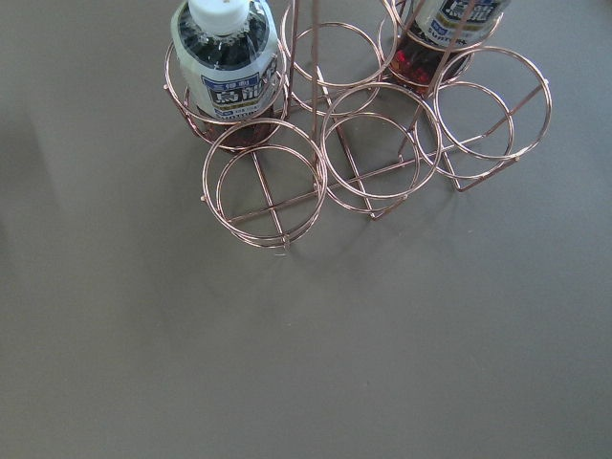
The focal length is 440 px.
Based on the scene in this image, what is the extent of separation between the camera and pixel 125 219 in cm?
42.0

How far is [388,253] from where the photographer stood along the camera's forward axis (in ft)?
1.386

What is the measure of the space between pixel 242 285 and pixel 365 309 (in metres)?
0.117

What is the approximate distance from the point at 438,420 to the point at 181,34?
37.2 cm

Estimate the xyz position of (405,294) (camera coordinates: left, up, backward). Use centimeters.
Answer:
(-9.3, -5.8, -41.8)

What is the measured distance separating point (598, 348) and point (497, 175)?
18.7 centimetres

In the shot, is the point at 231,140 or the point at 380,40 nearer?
the point at 231,140

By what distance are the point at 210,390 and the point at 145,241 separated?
0.492ft

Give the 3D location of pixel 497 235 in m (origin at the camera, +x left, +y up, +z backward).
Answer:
(-0.184, -0.003, -0.428)

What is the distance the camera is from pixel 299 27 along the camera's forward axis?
0.454 m

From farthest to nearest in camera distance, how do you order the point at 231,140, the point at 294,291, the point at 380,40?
the point at 380,40 > the point at 294,291 > the point at 231,140

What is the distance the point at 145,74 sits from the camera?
1.446ft

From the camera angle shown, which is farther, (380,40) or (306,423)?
(380,40)

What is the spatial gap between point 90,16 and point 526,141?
45.5 centimetres

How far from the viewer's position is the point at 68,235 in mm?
417

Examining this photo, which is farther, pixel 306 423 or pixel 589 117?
pixel 589 117

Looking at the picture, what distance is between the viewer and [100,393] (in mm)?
398

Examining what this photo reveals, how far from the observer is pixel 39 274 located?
0.411m

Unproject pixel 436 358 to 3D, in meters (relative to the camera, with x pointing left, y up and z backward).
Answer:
(-0.120, -0.116, -0.410)

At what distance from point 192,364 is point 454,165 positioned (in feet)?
1.023

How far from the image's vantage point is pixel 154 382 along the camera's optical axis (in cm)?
40.0

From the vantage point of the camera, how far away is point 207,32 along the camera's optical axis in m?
0.234

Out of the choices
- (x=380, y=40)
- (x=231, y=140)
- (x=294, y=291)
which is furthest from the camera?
(x=380, y=40)
